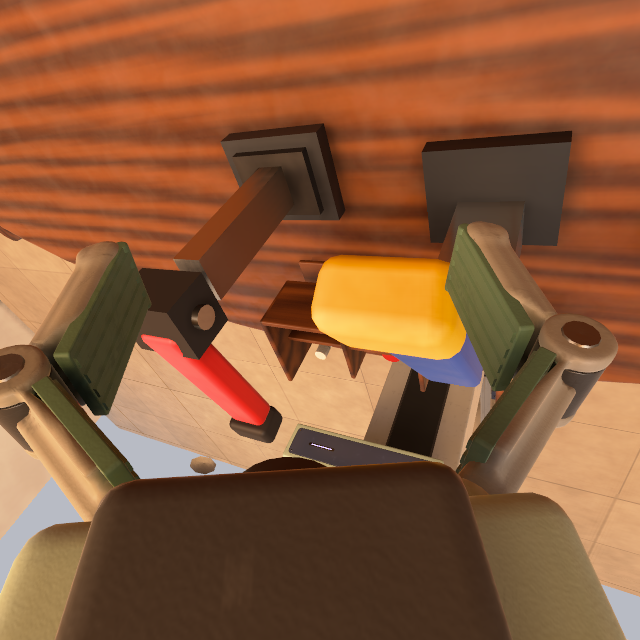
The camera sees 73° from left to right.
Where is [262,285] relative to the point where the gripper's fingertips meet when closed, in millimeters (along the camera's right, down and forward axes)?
(-89, -40, 591)

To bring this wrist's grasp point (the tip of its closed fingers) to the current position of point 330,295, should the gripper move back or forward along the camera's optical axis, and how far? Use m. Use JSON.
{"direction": "forward", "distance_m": 0.038}

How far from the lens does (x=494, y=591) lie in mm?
31

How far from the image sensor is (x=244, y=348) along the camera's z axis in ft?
8.47

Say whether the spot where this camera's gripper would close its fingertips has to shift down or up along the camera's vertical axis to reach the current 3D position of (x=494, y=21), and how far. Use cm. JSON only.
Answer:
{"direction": "up", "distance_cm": 22.5}

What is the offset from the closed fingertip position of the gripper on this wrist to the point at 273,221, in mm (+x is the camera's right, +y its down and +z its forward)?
(-46, -95, 358)

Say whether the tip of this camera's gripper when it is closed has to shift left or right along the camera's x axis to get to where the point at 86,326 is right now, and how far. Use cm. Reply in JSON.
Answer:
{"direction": "left", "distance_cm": 4.8}

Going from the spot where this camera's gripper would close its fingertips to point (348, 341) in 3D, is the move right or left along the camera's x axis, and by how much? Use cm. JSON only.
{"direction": "right", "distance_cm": 2.0}

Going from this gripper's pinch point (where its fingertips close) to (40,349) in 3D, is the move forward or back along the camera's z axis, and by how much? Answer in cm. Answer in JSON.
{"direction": "back", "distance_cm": 4.0}

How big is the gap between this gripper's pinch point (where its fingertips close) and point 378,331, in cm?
4.7

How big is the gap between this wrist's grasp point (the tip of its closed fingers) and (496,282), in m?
0.06

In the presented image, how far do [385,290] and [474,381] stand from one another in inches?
7.12

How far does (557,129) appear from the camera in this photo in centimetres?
38.9

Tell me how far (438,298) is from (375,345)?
3.7 cm

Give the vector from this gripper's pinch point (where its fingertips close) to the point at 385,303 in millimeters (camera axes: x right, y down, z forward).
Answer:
(32, 11, 27)

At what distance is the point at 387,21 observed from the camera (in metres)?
0.38

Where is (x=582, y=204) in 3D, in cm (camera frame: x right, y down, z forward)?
(26.0, -11.4, 42.7)

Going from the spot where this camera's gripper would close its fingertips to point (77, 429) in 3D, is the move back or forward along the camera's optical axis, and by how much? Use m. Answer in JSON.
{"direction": "back", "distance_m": 0.055}

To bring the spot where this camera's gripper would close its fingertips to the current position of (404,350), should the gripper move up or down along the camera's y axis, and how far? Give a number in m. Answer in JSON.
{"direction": "down", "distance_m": 0.030}

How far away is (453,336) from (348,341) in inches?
1.78
